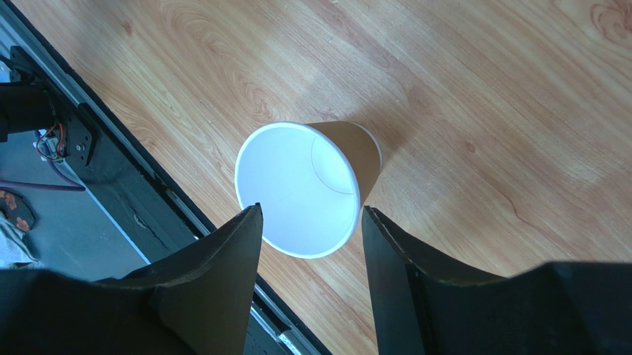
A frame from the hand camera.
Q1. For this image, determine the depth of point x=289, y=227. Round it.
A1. Approximately 22 cm.

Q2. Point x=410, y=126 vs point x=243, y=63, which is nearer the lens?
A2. Point x=410, y=126.

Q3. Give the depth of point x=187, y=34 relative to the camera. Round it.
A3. Approximately 32 cm.

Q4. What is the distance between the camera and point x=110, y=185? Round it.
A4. Approximately 46 cm.

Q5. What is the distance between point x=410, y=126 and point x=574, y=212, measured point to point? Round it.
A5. Approximately 12 cm.

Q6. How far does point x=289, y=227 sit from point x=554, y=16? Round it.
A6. Approximately 21 cm.

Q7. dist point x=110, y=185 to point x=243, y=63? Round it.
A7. Approximately 31 cm.

